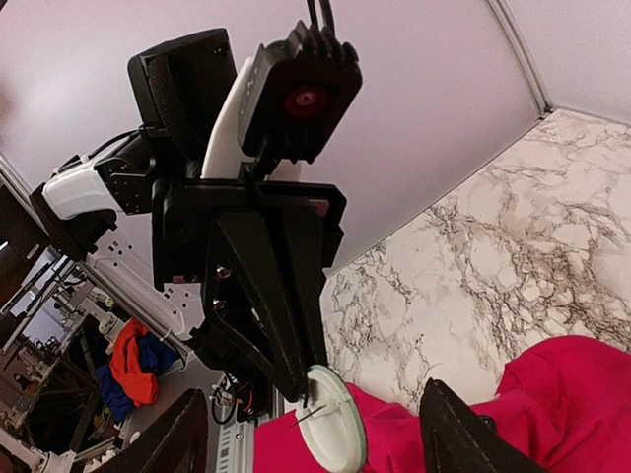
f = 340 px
The displacement from the fingertips to the thin white round disc in the end-effector frame is 0.3 in to the right, 0.7 in down and 0.0 in forward.
